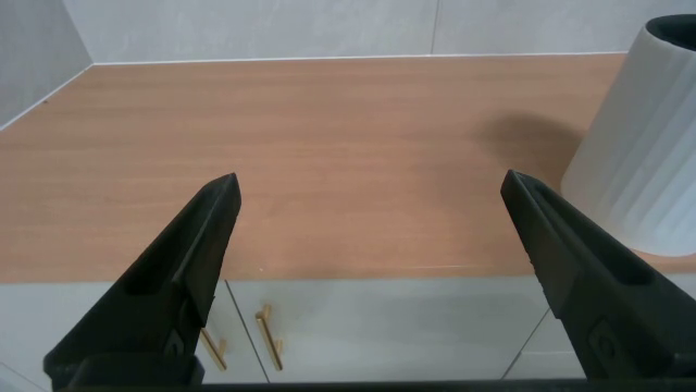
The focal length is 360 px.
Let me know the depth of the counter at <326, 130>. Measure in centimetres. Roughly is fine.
57 centimetres
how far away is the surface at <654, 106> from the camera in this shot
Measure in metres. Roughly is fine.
0.31 metres
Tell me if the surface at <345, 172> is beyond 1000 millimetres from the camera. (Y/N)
N
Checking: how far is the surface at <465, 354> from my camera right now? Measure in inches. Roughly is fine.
20 inches
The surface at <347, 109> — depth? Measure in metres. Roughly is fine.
0.62 metres
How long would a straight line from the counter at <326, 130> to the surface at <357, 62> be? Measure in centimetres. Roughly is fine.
30 centimetres
